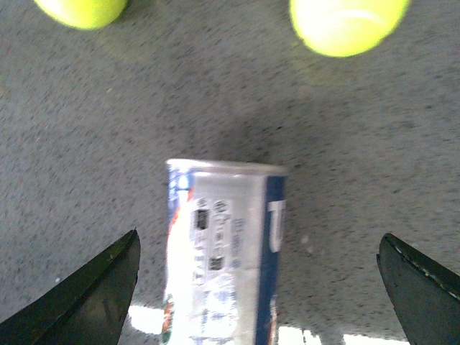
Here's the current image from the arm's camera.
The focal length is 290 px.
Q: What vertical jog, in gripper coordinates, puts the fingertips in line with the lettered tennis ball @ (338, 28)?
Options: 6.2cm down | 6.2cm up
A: 6.2cm up
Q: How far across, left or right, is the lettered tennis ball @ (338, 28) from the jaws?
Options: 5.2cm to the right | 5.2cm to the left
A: 5.2cm to the right
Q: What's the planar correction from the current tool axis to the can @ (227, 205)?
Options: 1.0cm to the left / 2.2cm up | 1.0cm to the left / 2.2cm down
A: 1.0cm to the left / 2.2cm down
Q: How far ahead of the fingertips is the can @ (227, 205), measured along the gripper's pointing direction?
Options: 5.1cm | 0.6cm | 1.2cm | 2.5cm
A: 5.1cm
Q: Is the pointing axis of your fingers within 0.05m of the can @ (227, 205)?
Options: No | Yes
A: Yes
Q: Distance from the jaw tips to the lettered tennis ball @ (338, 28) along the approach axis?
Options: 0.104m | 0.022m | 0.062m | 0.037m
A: 0.104m
